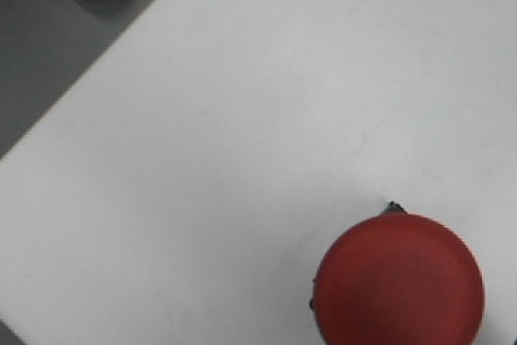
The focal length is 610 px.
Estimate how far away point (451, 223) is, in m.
0.209
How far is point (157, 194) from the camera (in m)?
0.210
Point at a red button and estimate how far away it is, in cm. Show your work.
Position in the image: (398, 286)
Edges: (324, 335), (475, 260)
Size in the image = √((475 − 324)² + (335 − 260)²) = 169 px
True size ≈ 3.7 cm
Distance = focal length × true size / size in the image = 610 × 3.7 / 169 = 13.4 cm
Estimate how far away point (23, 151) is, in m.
0.210
